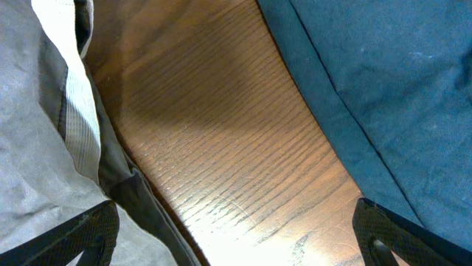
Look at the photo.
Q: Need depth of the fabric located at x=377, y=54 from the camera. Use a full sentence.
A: The camera is separated from the fabric located at x=377, y=54 by 18.1 centimeters.
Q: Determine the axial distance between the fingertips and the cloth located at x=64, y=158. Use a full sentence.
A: The cloth located at x=64, y=158 lies ahead of the gripper tips, along the gripper axis, by 6.6 centimeters.
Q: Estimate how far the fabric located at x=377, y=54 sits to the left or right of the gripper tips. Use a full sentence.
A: Laterally, the fabric located at x=377, y=54 lies away from the gripper tips by 10.9 centimeters right.
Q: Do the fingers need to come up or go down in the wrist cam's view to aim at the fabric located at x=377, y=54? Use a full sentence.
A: Per the wrist feed, pointing the jaws at the fabric located at x=377, y=54 needs a move up.
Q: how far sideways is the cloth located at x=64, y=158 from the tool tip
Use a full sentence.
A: The lateral shift required before the jaws line up with the cloth located at x=64, y=158 is 11.5 centimeters left.
